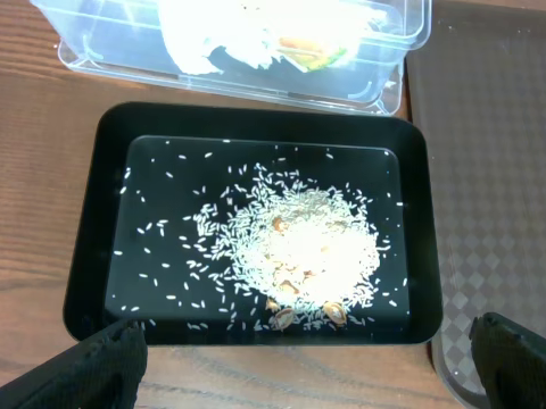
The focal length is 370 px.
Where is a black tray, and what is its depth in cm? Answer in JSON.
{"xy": [149, 132], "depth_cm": 32.7}
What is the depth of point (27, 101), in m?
0.331
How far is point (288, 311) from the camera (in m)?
0.298
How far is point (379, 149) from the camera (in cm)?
35.4
